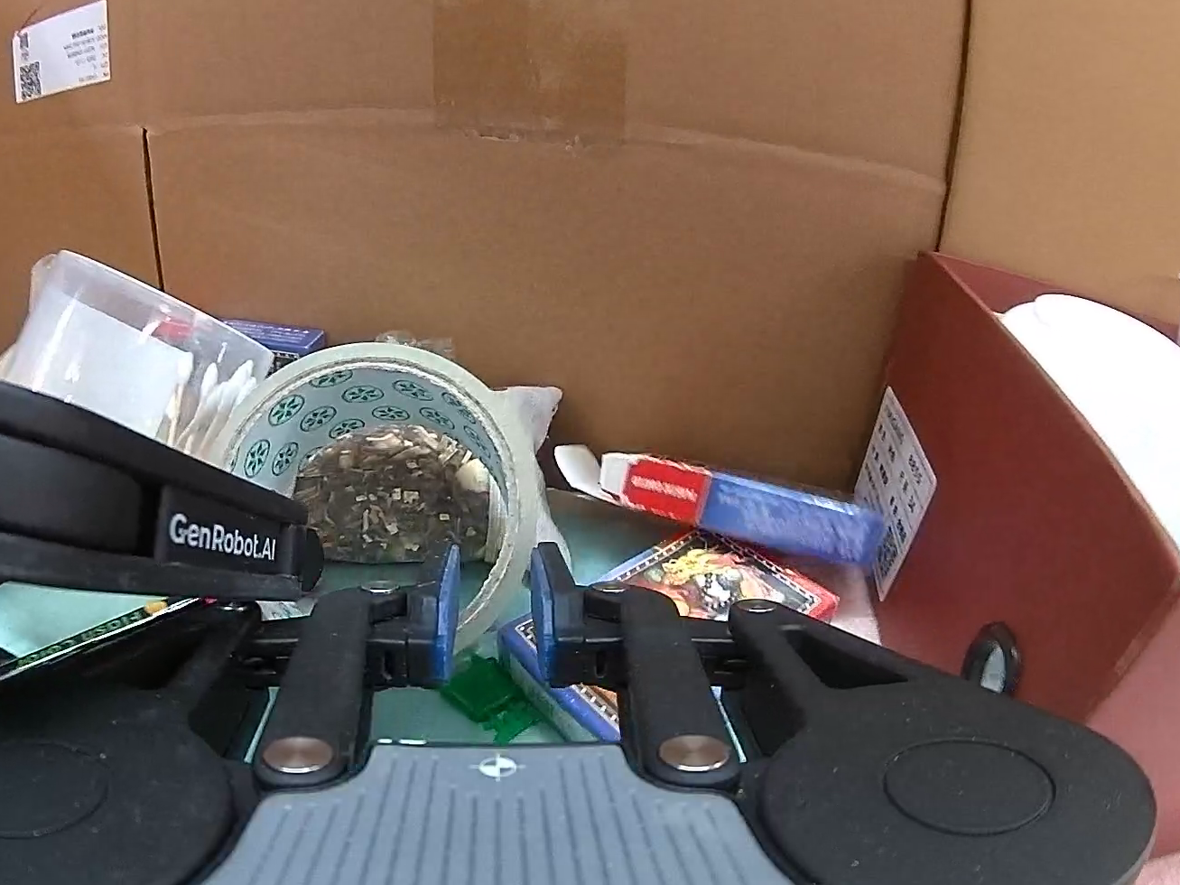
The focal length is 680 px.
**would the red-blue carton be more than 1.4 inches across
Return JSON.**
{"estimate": false}

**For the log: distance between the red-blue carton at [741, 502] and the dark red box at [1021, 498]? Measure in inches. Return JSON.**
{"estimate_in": 3.8}

